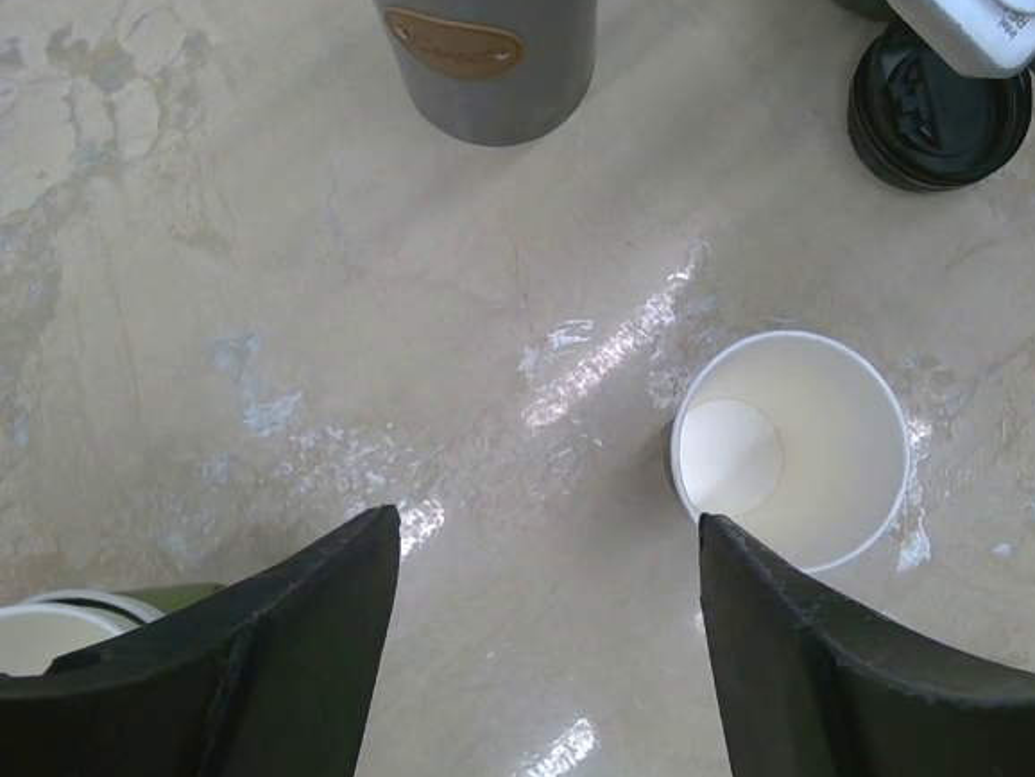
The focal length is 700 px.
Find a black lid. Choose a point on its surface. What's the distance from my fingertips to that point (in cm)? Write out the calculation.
Where the fingertips would meet: at (545, 529), depth ~ 14.8 cm
Black lid: at (928, 129), depth ~ 35.8 cm
Forward = object depth - fingertip depth = 35.8 - 14.8 = 21.0 cm
Right of the fingertips ~ 18.7 cm
Down from the fingertips ~ -17.2 cm
Distance = sqrt(forward**2 + right**2 + down**2) = sqrt(21.0**2 + 18.7**2 + (-17.2)**2) = 33.0 cm
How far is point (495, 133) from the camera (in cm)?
35.8
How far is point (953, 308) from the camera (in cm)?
37.4
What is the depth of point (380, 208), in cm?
36.7
